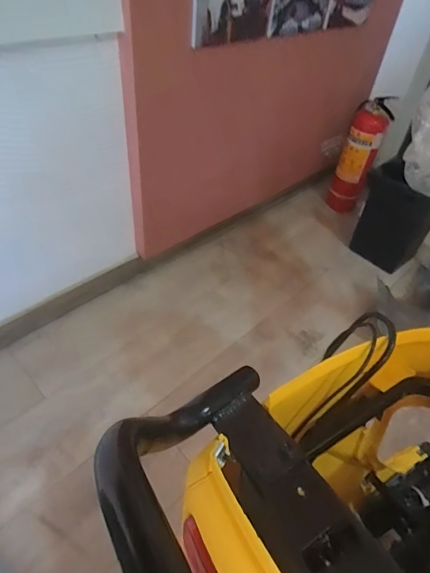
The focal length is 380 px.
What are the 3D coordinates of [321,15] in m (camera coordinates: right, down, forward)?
(0.312, -0.797, 1.110)

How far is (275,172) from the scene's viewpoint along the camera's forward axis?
162.1 cm

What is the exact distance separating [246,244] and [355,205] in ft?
1.749

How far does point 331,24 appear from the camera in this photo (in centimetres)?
115.6

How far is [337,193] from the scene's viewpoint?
5.112 ft

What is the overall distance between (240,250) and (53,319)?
2.198 ft

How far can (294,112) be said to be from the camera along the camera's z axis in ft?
4.460

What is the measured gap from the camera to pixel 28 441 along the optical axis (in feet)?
2.812

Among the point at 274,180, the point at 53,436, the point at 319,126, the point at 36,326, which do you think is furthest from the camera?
the point at 274,180

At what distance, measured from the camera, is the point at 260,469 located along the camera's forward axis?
28.4 centimetres

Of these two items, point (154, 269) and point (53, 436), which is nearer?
point (53, 436)

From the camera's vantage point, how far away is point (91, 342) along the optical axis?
41.82 inches

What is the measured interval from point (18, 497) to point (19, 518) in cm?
3.9

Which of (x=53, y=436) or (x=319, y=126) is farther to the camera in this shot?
(x=319, y=126)

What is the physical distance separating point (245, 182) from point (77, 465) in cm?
125.7

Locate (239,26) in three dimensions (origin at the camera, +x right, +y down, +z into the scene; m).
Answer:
(0.060, -0.634, 0.920)

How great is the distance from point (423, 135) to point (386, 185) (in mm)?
901

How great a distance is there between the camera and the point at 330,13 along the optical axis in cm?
113.2

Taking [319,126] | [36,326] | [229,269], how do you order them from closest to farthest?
[36,326]
[229,269]
[319,126]

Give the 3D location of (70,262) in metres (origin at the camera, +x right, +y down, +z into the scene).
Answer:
(-0.420, -0.070, 1.096)

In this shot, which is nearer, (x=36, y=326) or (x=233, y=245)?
(x=36, y=326)

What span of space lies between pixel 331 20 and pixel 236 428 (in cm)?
129.1

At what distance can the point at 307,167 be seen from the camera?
1.616m
